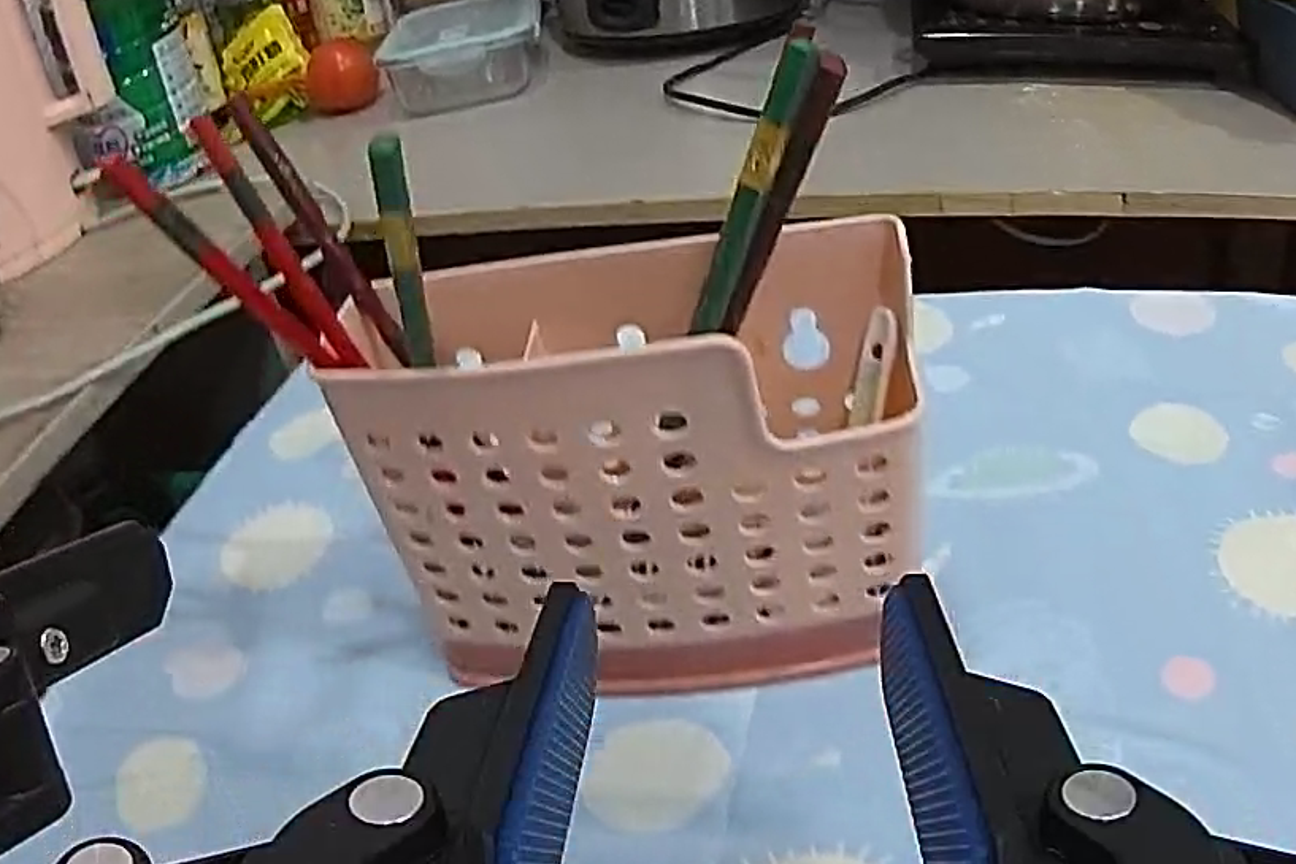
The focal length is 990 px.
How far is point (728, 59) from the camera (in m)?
0.86
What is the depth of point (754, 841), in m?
0.29
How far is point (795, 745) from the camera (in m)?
0.32
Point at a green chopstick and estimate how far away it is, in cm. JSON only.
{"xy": [383, 145], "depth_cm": 21.3}
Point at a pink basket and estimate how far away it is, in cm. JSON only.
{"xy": [735, 546], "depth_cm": 31.0}
